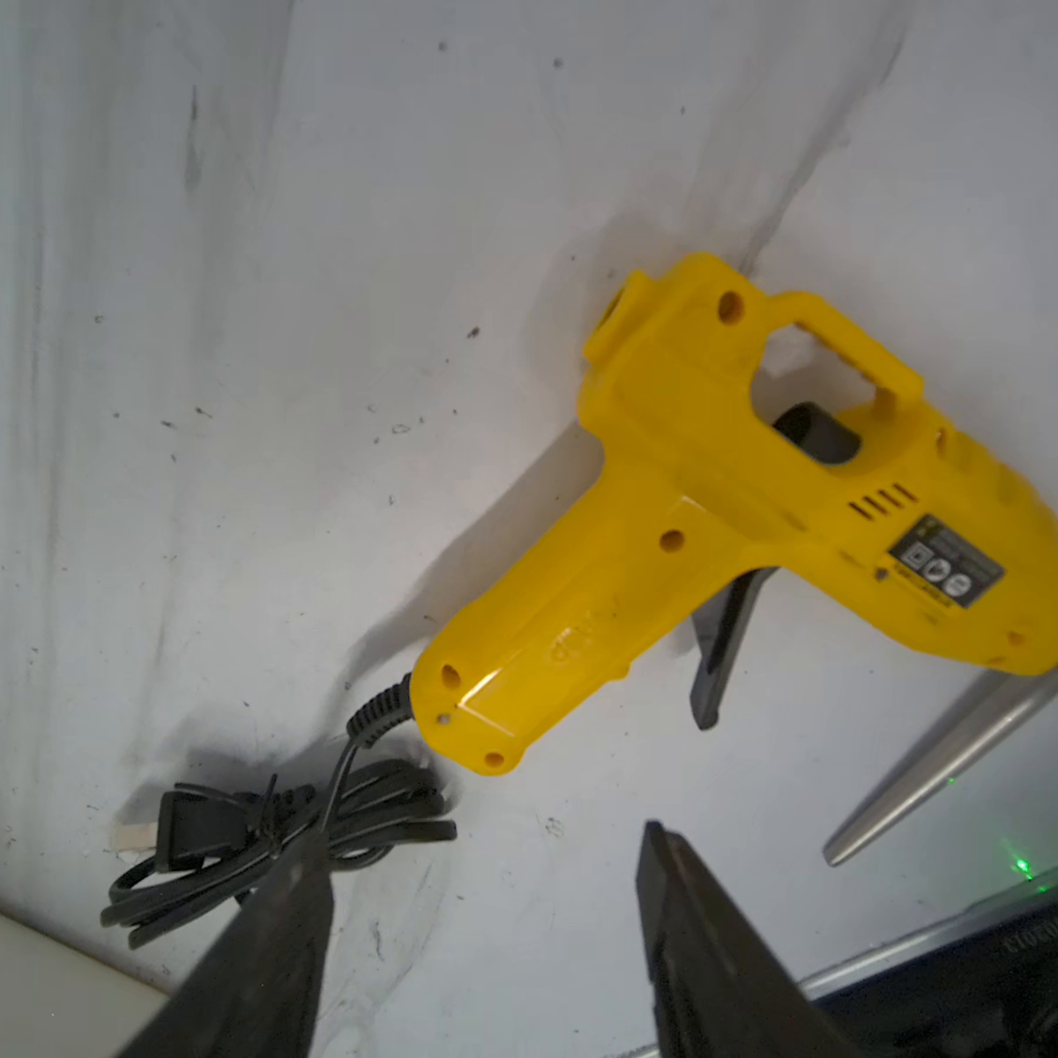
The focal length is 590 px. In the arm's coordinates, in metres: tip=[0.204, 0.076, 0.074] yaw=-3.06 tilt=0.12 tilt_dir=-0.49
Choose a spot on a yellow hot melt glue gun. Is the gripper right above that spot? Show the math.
Yellow hot melt glue gun: pixel (748, 510)
Spot straight below the gripper: (510, 717)
Gap right in the picture: about 0.040 m
Gap up in the picture: about 0.048 m
Picture right, in the arm's axes = (cos(yaw), sin(yaw)) = (cos(-3.06), sin(-3.06)) = (-0.997, -0.082)
Picture up, in the arm's axes = (-sin(yaw), cos(yaw)) = (0.082, -0.997)
Move = gap right * picture right + gap up * picture up = 0.040 * (-0.997, -0.082) + 0.048 * (0.082, -0.997) = (-0.036, -0.051) m
Target = tip + move = (0.204, 0.076) + (-0.036, -0.051) = (0.168, 0.025) m
Distance to move = sqrt((-0.036)^2 + (-0.051)^2) = 0.062 m
Lined up (within 0.02 m)? 0.062 >= 0.02, so no
